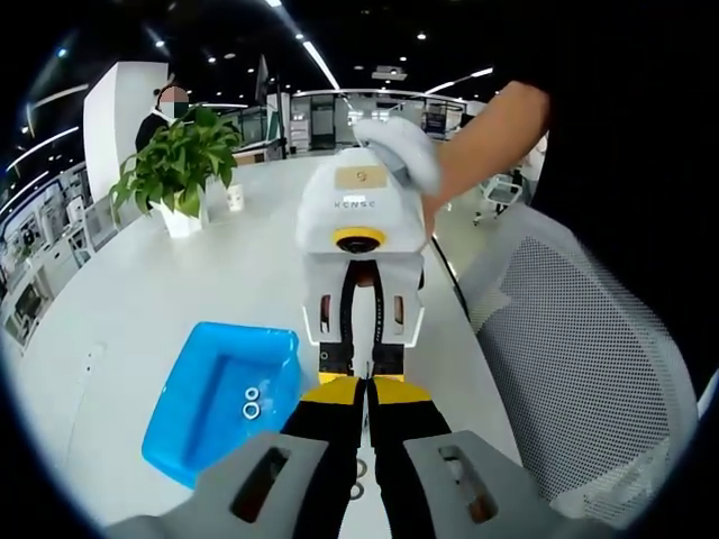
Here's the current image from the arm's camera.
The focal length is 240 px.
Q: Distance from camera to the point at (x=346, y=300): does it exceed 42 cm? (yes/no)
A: no
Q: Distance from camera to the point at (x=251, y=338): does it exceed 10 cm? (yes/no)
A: yes
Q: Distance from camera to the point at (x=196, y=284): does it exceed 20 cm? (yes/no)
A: yes
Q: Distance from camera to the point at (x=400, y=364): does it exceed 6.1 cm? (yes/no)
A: yes
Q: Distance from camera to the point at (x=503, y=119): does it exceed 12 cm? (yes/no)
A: yes
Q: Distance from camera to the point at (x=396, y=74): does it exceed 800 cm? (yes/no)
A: no
